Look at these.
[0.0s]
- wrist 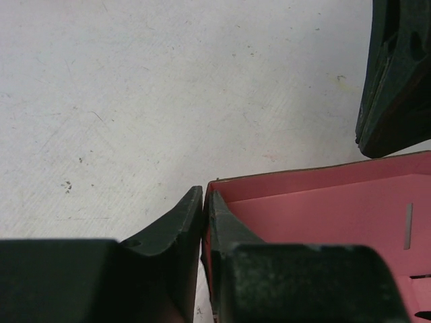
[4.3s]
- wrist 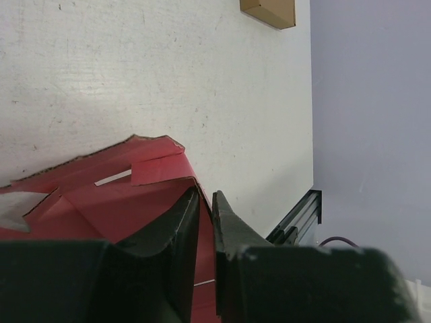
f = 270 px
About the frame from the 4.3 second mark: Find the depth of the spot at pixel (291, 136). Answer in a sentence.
The camera depth at the spot at pixel (291, 136) is 49.9 centimetres.
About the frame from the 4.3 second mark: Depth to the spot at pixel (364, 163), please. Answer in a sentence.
The spot at pixel (364, 163) sits 62.2 centimetres from the camera.
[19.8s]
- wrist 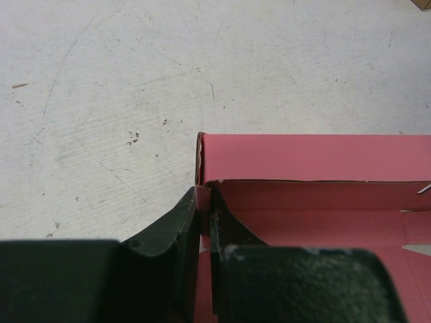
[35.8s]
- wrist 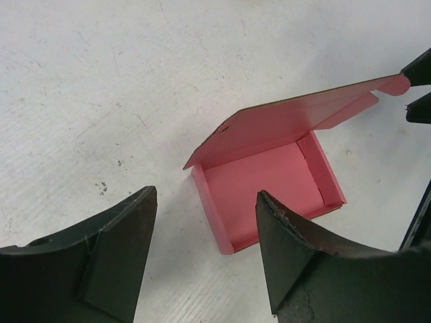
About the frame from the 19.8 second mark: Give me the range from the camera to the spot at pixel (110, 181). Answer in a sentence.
Looking through the camera, the spot at pixel (110, 181) is about 17.7 centimetres away.
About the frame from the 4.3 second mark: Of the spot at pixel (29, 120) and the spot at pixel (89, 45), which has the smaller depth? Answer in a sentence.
In the depth comparison of the spot at pixel (29, 120) and the spot at pixel (89, 45), the closer one is the spot at pixel (29, 120).
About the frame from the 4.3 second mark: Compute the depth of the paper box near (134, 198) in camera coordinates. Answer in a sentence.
The camera is separated from the paper box near (134, 198) by 15.4 centimetres.
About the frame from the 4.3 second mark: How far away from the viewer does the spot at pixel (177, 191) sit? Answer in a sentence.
Relative to the camera, the spot at pixel (177, 191) sits at a depth of 14.8 centimetres.
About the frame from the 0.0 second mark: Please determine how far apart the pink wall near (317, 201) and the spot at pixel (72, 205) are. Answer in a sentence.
The 3D distance between the pink wall near (317, 201) and the spot at pixel (72, 205) comes to 19.8 centimetres.
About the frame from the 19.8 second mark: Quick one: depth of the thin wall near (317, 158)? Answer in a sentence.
The thin wall near (317, 158) lies at roughly 9.7 centimetres from the camera.
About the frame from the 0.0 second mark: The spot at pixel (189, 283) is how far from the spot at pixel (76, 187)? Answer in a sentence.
The Euclidean distance from the spot at pixel (76, 187) to the spot at pixel (189, 283) measures 18.5 centimetres.
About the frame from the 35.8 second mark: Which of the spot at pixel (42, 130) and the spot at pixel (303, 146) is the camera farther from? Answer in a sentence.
Of the two, the spot at pixel (42, 130) and the spot at pixel (303, 146), the farther is the spot at pixel (303, 146).
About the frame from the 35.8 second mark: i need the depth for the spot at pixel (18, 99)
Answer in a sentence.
The distance between the lens and the spot at pixel (18, 99) is 22.9 centimetres.
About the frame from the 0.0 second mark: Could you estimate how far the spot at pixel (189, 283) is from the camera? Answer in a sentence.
The spot at pixel (189, 283) has a depth from the camera of 8.5 centimetres.
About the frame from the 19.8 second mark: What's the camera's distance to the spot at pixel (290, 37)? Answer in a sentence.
From the lens, the spot at pixel (290, 37) is about 24.0 centimetres away.
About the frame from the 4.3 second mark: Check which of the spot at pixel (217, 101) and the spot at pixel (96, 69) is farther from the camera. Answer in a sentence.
As for the spot at pixel (217, 101) and the spot at pixel (96, 69), the farther away is the spot at pixel (217, 101).
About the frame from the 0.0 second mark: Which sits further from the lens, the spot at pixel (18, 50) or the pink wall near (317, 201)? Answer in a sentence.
Comparing the pink wall near (317, 201) with the spot at pixel (18, 50), the object at greater depth is the spot at pixel (18, 50).
